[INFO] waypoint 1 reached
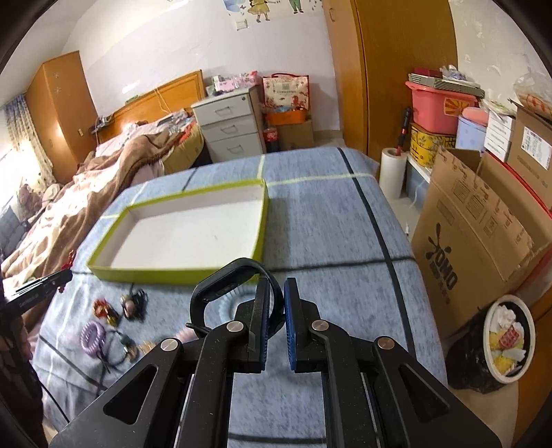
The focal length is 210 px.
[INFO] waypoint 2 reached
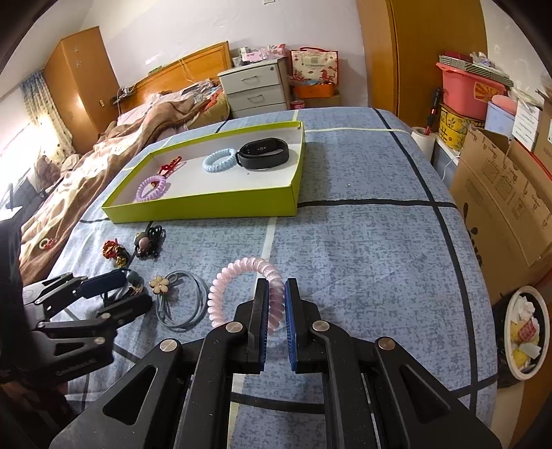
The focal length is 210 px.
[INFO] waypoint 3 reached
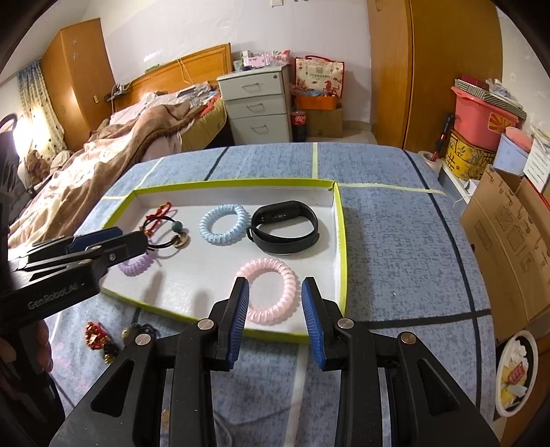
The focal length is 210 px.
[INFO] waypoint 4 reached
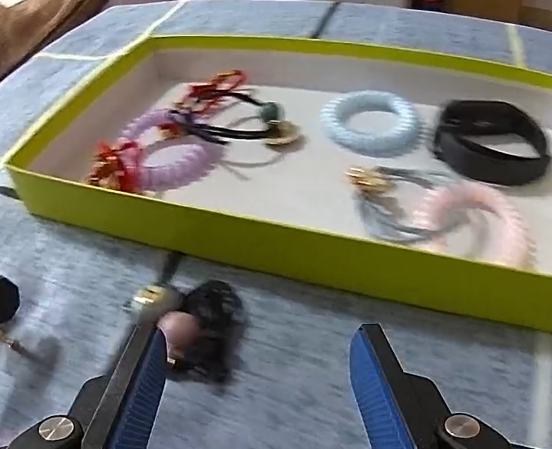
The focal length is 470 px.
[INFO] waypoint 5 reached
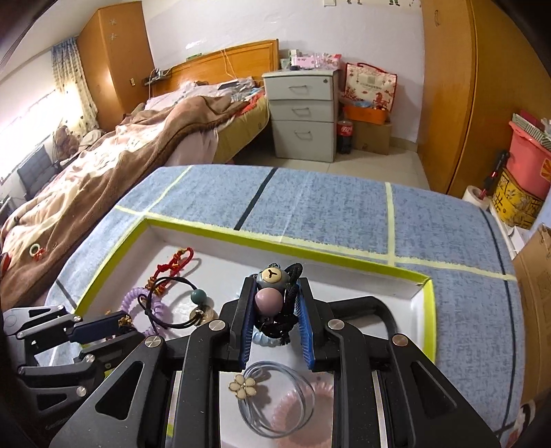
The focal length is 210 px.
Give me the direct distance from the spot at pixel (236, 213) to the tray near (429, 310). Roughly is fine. 21 centimetres
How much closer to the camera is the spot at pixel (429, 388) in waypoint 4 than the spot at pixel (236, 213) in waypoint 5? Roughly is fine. 14 centimetres
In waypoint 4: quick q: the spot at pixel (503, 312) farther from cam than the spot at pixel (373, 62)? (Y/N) N
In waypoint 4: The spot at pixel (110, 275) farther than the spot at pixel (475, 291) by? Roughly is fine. 4 centimetres
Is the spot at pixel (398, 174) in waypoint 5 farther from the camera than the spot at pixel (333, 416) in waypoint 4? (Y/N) Y
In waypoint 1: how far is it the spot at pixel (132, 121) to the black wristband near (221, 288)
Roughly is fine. 224 centimetres
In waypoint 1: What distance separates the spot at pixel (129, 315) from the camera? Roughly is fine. 19 centimetres
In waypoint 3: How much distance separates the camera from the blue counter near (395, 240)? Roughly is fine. 18 centimetres
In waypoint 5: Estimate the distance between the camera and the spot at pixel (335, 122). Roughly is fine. 111 centimetres
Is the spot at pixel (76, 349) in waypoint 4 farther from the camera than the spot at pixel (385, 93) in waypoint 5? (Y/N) N
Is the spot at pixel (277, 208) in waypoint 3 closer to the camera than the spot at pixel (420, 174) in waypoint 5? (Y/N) Y
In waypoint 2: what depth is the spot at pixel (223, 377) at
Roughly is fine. 5 centimetres
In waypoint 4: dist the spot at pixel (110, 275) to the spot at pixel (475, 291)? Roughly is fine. 15 centimetres
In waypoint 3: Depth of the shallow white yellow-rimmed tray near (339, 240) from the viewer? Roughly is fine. 16 centimetres
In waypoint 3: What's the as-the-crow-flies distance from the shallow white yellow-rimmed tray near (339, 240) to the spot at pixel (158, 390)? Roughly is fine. 15 centimetres
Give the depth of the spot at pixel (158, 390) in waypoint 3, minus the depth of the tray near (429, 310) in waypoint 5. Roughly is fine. -5 centimetres
